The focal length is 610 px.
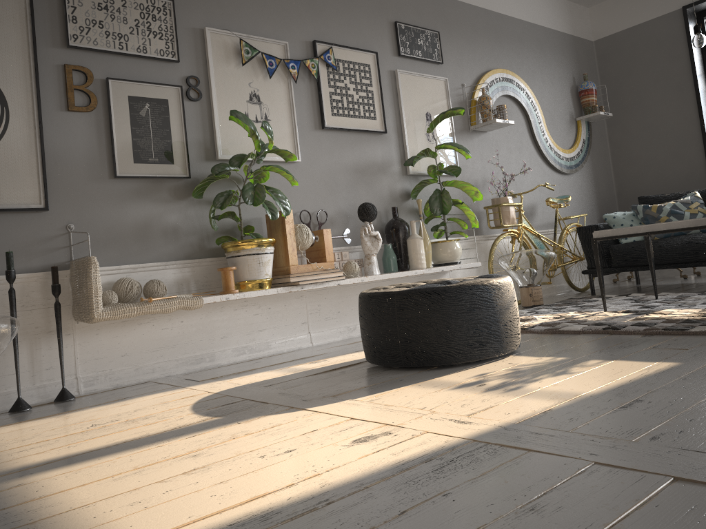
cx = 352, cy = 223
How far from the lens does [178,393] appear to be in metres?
2.62

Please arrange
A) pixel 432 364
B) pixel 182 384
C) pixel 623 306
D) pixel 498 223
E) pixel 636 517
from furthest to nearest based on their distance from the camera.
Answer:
1. pixel 498 223
2. pixel 623 306
3. pixel 182 384
4. pixel 432 364
5. pixel 636 517

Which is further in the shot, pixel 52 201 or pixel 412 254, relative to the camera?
pixel 412 254

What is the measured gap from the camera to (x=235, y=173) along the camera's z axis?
3610 mm

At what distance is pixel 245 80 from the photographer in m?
3.71

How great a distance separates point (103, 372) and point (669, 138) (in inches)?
222

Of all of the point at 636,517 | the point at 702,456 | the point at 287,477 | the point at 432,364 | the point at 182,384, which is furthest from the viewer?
the point at 182,384

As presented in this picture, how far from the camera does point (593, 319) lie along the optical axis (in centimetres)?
333

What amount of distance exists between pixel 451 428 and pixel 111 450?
100 centimetres

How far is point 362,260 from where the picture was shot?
4004 millimetres

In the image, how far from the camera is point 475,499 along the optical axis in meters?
1.13

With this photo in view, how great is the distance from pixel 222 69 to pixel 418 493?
296 centimetres

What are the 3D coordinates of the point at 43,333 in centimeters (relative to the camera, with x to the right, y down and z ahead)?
(-144, 52, 284)

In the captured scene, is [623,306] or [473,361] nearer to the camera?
[473,361]

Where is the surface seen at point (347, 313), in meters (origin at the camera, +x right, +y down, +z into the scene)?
(-0.04, 0.59, 4.01)

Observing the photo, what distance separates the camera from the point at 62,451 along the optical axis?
6.06 feet

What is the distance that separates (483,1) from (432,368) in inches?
157

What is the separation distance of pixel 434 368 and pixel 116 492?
1.44 metres

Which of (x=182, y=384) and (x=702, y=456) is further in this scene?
(x=182, y=384)

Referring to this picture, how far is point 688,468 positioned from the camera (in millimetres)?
1172

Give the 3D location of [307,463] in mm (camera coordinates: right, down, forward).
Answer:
(-108, 578, 1461)

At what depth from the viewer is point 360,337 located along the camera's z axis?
156 inches

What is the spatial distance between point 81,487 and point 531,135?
197 inches
